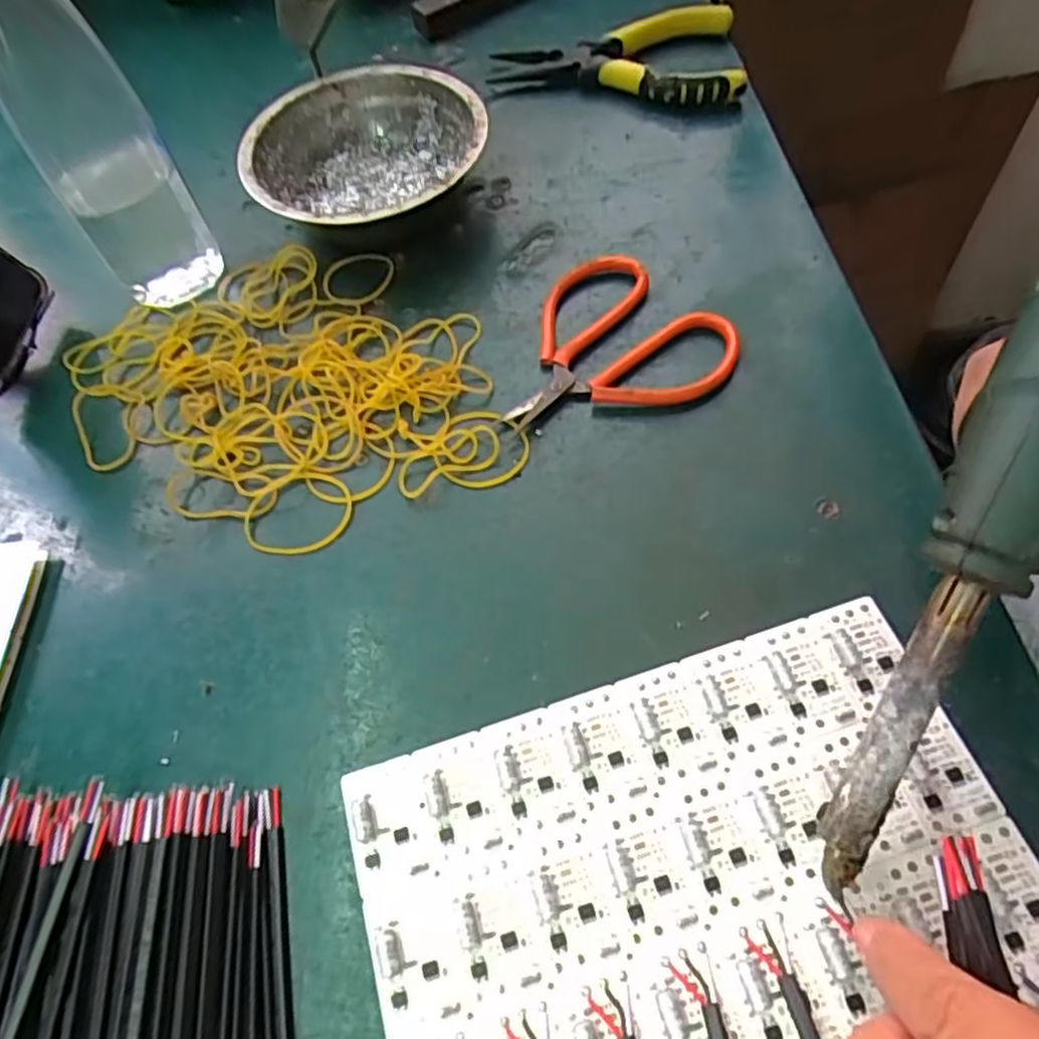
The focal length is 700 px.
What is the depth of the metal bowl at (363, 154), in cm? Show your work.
Edge pixels: (238, 176), (488, 115)
Physical size ≈ 13.8 cm
Size in the image = √((488 − 238)² + (176 − 115)²) = 257 px
Distance = focal length × physical size ÷ size in the image = 700 × 13.8 ÷ 257 = 37.6 cm
